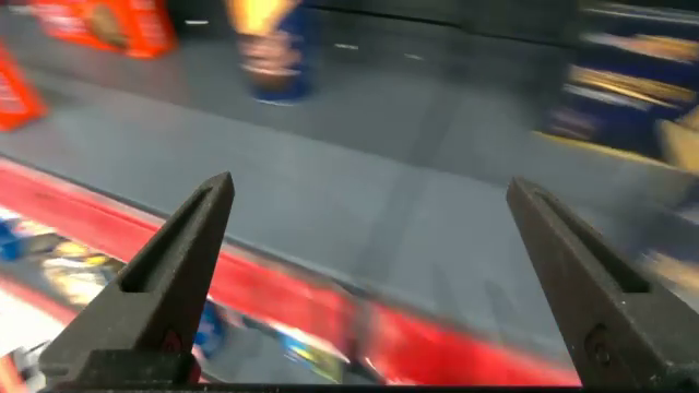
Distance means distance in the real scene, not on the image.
Between the point at (138, 193) and the point at (117, 319), the distance is 24.1cm.
The point at (477, 37) lies at roughly 40.0cm from the camera.
The actual distance between the point at (477, 37) and the point at (274, 57) is close to 23.7cm.
The real-world distance between the point at (127, 39) and the point at (378, 161) is approximately 36.5cm.
